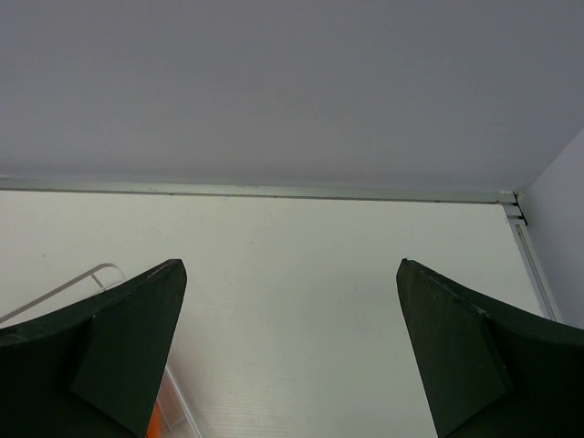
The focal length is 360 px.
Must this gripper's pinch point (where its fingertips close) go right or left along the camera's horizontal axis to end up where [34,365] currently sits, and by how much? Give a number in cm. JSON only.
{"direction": "left", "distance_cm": 4.6}

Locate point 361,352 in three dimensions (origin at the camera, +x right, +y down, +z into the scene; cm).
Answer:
(10.0, 18.4, 48.8)

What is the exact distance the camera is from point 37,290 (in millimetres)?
535

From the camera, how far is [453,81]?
471 millimetres

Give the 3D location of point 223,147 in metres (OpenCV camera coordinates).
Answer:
(-0.107, -0.115, 0.588)

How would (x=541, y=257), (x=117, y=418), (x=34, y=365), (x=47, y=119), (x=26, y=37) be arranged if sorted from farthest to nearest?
(x=541, y=257)
(x=47, y=119)
(x=26, y=37)
(x=117, y=418)
(x=34, y=365)

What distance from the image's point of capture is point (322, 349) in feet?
1.608

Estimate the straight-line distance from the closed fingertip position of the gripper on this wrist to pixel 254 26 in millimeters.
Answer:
363

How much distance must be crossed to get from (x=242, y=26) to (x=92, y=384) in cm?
42.4

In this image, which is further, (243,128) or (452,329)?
(243,128)

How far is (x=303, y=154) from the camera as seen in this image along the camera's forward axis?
598mm

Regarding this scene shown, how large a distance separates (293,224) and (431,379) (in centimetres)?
49.5

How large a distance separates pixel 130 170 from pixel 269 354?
40.5cm

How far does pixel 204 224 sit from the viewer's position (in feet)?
1.977

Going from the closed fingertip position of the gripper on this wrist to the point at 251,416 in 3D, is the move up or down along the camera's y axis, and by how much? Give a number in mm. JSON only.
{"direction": "down", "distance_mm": 227}

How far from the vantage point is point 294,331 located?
19.81 inches

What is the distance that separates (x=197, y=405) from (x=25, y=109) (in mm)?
492

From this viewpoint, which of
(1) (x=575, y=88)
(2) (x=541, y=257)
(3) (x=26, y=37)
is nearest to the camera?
(3) (x=26, y=37)

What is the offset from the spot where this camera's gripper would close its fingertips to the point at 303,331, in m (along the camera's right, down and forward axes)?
(0.020, 0.139, 0.354)

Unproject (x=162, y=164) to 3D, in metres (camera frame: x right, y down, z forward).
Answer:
(-0.220, -0.093, 0.629)

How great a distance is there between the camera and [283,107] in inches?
20.29

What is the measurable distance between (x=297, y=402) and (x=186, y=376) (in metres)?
0.148

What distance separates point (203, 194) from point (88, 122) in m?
0.211

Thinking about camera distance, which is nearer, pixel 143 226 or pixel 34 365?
pixel 34 365

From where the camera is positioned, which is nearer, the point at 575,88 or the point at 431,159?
the point at 575,88

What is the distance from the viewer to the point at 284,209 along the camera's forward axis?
0.621 meters

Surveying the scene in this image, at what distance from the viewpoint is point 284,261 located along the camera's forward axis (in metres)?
0.565
